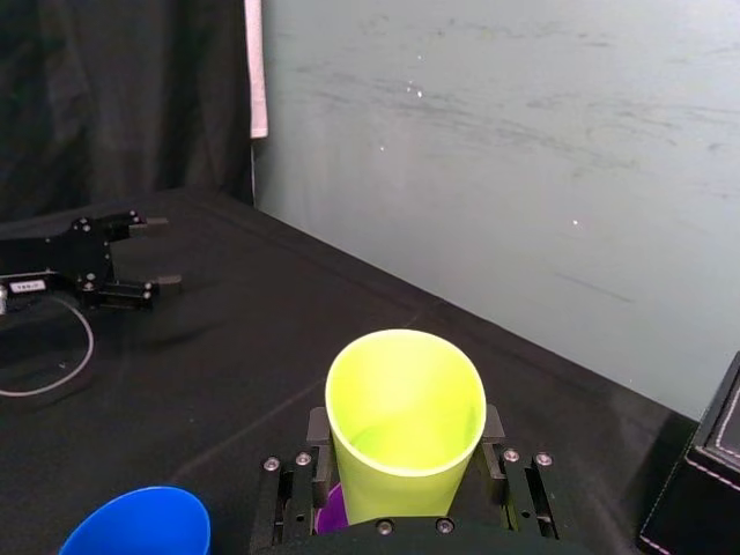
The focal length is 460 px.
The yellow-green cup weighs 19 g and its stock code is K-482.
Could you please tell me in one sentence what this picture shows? A black robotic gripper holds a yellow-green cup above a dark cloth-covered surface, with a blue object, a bit of something purple and another gripper also in view.
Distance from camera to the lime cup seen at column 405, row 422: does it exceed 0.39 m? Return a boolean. False
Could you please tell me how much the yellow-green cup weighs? It weighs 19 g.
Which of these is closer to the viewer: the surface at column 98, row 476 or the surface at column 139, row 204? The surface at column 98, row 476.
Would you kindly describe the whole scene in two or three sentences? A yellow-green cup sits between the jaws of a black gripper at the bottom of the view, with a bit of something purple behind the jaws and a blue cup-like object to the left. Another black gripper with a pale cable nearby reaches in from the left, and a black box-like item with light stitching is at the right. The surface is covered in dark cloth, with a scuffed grey wall and a dark curtain behind it.
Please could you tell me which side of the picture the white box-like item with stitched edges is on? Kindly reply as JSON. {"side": "right", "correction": "The box-like item with stitched edges is black, not white."}
